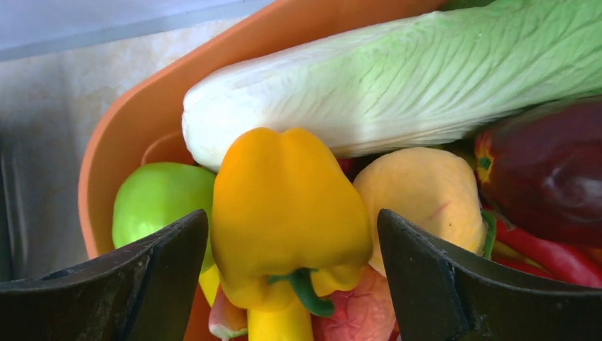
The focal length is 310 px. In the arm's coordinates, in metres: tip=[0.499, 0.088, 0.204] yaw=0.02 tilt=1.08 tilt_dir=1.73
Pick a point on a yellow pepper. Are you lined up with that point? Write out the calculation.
Yellow pepper: at (285, 191)
Going straight down, the gripper lands at: (293, 214)
Gap right in the image ≈ 0.002 m
Gap up in the image ≈ 0.009 m
Image right, in the arm's axes = (cos(yaw), sin(yaw)) = (cos(0.02), sin(0.02)) = (1.000, 0.020)
Image up, in the arm's axes = (-sin(yaw), cos(yaw)) = (-0.020, 1.000)
Move = gap right × image right + gap up × image up = 0.002 × (1.000, 0.020) + 0.009 × (-0.020, 1.000) = (0.002, 0.009) m
Target = tip + move = (0.499, 0.088) + (0.002, 0.009) = (0.501, 0.097) m
Distance to move = √(0.002² + 0.009²) = 0.009 m
Lined up (within 0.02 m)? 0.009 < 0.02, so yes
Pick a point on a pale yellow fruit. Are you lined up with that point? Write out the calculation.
Pale yellow fruit: at (424, 191)
Going straight down, the gripper lands at: (293, 214)
Gap right in the image ≈ 0.062 m
Gap up in the image ≈ 0.011 m
Image right, in the arm's axes = (cos(yaw), sin(yaw)) = (cos(0.02), sin(0.02)) = (1.000, 0.020)
Image up, in the arm's axes = (-sin(yaw), cos(yaw)) = (-0.020, 1.000)
Move = gap right × image right + gap up × image up = 0.062 × (1.000, 0.020) + 0.011 × (-0.020, 1.000) = (0.062, 0.012) m
Target = tip + move = (0.499, 0.088) + (0.062, 0.012) = (0.561, 0.100) m
Distance to move = √(0.062² + 0.012²) = 0.063 m
Lined up (within 0.02 m)? 0.063 ≥ 0.02, so no
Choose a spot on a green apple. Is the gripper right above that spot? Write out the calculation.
Green apple: at (157, 200)
Going straight down, the gripper lands at: (293, 214)
Gap right in the image ≈ -0.084 m
Gap up in the image ≈ 0.010 m
Image right, in the arm's axes = (cos(yaw), sin(yaw)) = (cos(0.02), sin(0.02)) = (1.000, 0.020)
Image up, in the arm's axes = (-sin(yaw), cos(yaw)) = (-0.020, 1.000)
Move = gap right × image right + gap up × image up = -0.084 × (1.000, 0.020) + 0.010 × (-0.020, 1.000) = (-0.084, 0.008) m
Target = tip + move = (0.499, 0.088) + (-0.084, 0.008) = (0.415, 0.096) m
Distance to move = √((-0.084)² + 0.008²) = 0.084 m
Lined up (within 0.02 m)? 0.084 ≥ 0.02, so no
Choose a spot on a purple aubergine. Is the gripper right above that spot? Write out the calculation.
Purple aubergine: at (550, 173)
Going straight down, the gripper lands at: (293, 214)
Gap right in the image ≈ 0.114 m
Gap up in the image ≈ 0.017 m
Image right, in the arm's axes = (cos(yaw), sin(yaw)) = (cos(0.02), sin(0.02)) = (1.000, 0.020)
Image up, in the arm's axes = (-sin(yaw), cos(yaw)) = (-0.020, 1.000)
Move = gap right × image right + gap up × image up = 0.114 × (1.000, 0.020) + 0.017 × (-0.020, 1.000) = (0.114, 0.019) m
Target = tip + move = (0.499, 0.088) + (0.114, 0.019) = (0.613, 0.107) m
Distance to move = √(0.114² + 0.019²) = 0.116 m
Lined up (within 0.02 m)? 0.116 ≥ 0.02, so no
